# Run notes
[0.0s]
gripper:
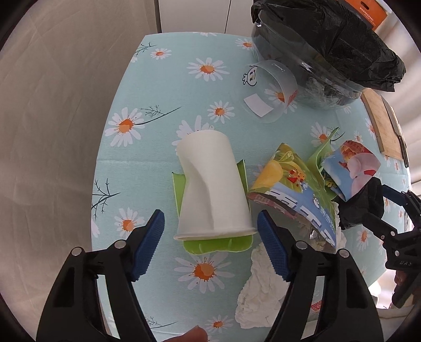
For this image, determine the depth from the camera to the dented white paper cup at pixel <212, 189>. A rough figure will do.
12 cm
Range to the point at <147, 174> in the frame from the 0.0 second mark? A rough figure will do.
18 cm
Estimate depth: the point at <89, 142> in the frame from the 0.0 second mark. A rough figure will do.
40 cm
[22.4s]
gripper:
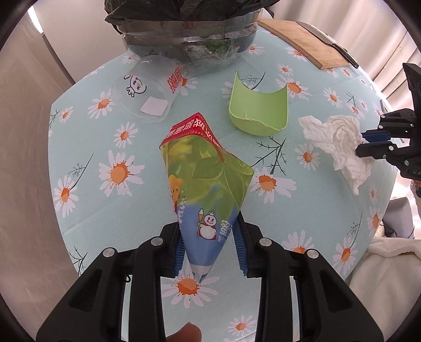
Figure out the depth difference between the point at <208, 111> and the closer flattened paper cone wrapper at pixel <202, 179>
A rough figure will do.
11 cm
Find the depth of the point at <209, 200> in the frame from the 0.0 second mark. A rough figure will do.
12 cm
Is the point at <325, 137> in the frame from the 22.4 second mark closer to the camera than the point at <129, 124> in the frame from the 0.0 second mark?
yes
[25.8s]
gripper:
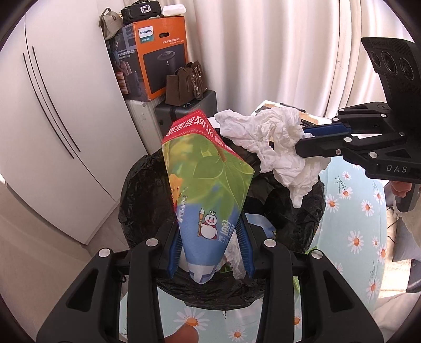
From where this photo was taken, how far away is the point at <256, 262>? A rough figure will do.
7 cm
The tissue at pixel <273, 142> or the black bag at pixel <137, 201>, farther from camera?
the black bag
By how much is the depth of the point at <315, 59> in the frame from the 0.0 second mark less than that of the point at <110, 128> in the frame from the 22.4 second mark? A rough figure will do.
7 cm
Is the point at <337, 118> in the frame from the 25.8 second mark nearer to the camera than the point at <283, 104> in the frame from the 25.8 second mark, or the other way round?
the point at <337, 118> in the frame from the 25.8 second mark
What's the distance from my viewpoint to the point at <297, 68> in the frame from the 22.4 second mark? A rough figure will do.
25 cm
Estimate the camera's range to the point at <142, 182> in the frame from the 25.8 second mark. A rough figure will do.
22 cm
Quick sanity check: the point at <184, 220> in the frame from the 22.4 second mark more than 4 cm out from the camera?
yes
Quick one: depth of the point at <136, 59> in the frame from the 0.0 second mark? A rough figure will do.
23 cm
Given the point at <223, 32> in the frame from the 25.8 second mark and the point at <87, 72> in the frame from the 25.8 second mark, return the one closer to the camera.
the point at <87, 72> in the frame from the 25.8 second mark
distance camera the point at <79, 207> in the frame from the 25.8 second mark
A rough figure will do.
87 cm
